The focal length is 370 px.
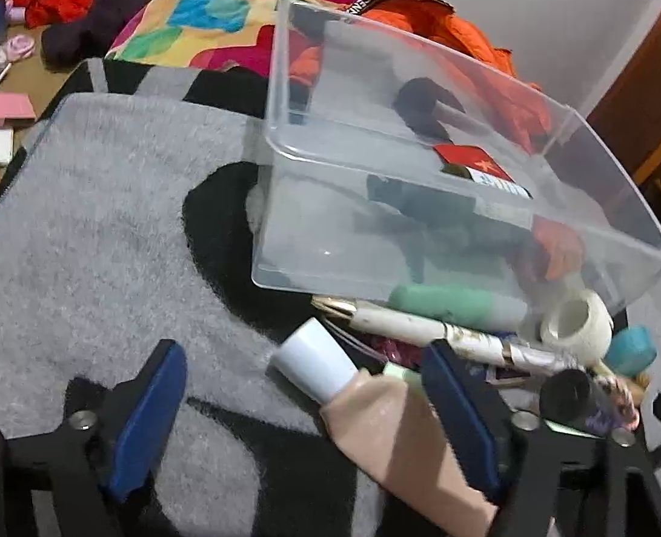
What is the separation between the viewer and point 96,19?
20.50 inches

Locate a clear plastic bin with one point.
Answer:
(601, 219)

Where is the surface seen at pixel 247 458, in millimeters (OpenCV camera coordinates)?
(-26, 62, 107)

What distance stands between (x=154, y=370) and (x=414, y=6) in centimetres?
60.5

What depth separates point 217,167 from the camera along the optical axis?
0.177 metres

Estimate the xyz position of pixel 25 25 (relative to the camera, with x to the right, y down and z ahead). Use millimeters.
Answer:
(-824, -655, 583)

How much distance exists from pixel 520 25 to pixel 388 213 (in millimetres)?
2124

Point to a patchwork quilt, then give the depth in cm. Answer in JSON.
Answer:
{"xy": [232, 7], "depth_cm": 50.4}

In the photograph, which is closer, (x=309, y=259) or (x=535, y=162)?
(x=309, y=259)

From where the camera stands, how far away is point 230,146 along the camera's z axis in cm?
18.9

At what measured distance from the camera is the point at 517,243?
133 millimetres

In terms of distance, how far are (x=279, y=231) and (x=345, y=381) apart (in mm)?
53

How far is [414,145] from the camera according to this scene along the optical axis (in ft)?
0.841

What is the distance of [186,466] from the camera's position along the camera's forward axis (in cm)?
9.9

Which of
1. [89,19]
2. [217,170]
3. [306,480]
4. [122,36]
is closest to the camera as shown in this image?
[306,480]

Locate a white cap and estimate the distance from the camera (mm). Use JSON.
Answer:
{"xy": [316, 361], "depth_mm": 116}

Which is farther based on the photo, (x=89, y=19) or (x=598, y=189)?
(x=89, y=19)

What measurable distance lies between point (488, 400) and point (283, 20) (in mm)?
178

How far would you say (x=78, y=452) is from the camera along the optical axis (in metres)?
0.056

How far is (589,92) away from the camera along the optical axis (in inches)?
71.92
